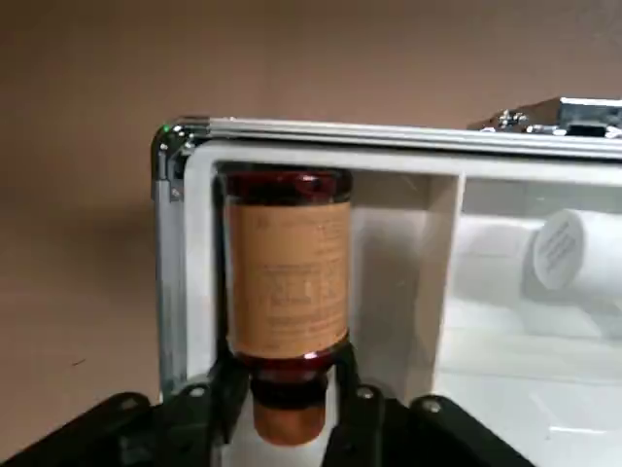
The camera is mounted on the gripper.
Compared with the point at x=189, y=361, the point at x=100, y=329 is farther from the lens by 130 mm.
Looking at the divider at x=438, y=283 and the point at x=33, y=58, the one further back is the point at x=33, y=58.
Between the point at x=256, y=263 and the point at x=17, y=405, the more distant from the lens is the point at x=17, y=405.
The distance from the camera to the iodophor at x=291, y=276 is 113 mm.
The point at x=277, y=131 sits 111 mm from the camera.
